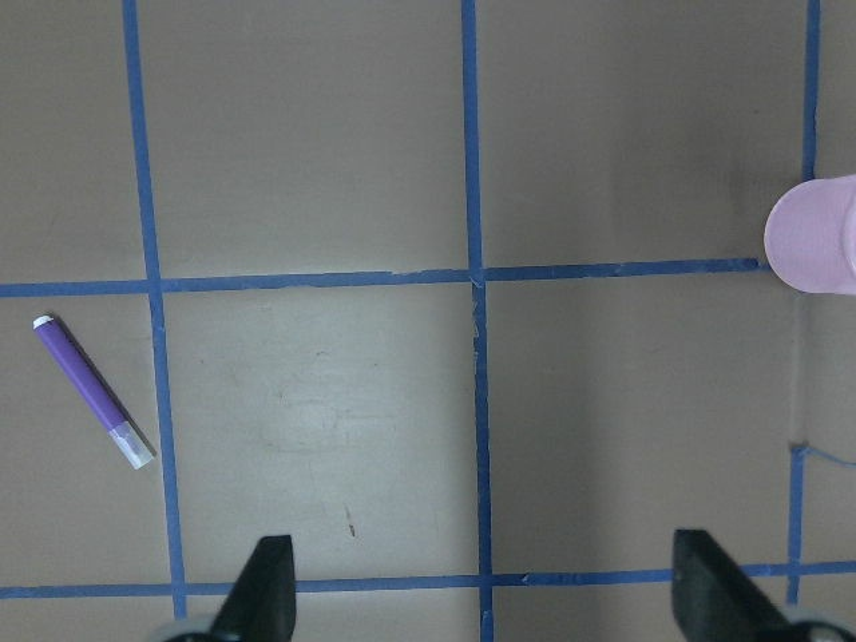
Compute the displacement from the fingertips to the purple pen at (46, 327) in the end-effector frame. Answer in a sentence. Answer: Go 0.30 m left, 0.02 m up and 0.30 m forward.
